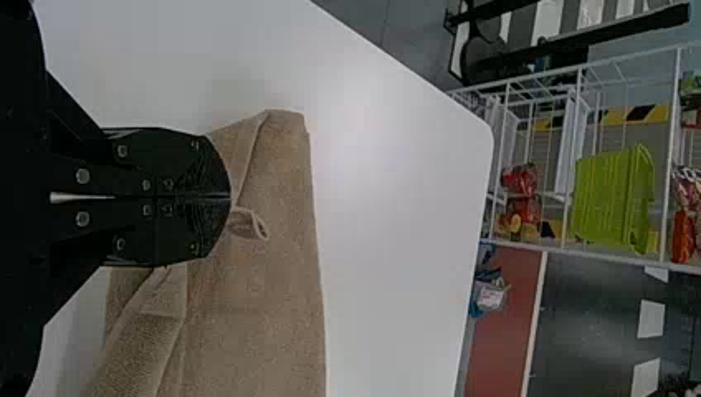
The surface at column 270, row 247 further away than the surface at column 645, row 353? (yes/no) no
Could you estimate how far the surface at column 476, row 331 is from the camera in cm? around 217.7 centimetres
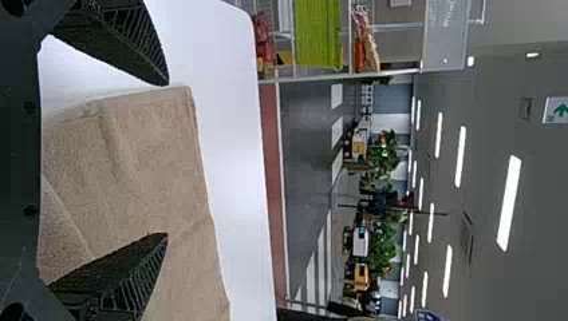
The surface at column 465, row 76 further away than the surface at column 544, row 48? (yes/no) yes
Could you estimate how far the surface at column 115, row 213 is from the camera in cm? around 29.4 centimetres
